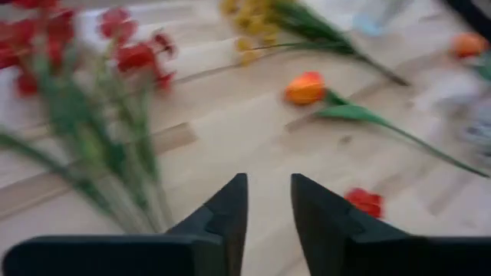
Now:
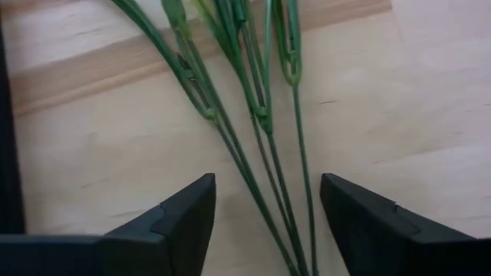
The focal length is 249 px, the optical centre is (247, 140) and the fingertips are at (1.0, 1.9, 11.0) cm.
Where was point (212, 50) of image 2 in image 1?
[102, 174]
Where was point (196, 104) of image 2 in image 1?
[101, 205]
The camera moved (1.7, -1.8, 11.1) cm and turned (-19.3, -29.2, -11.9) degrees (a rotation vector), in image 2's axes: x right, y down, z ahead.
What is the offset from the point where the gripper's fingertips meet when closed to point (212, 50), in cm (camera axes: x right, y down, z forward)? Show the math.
Match in image 1: (102, 174)
Lens distortion: small, but the shift is too small to rely on once the turn is undone
Depth by eye ≈ 11.9 cm
Right of the camera = (x - centre x) · depth / focal length = (212 - 247) · 11.9 / 249 = -1.7 cm
Down from the camera = (y - centre y) · depth / focal length = (50 - 140) · 11.9 / 249 = -4.3 cm
Offset = (right, down, depth) - fingertips = (-1.7, -4.3, 11.9) - (1.0, 1.9, 11.0) = (-2.7, -6.2, 0.9) cm
Is that point where the fingertips would close? no
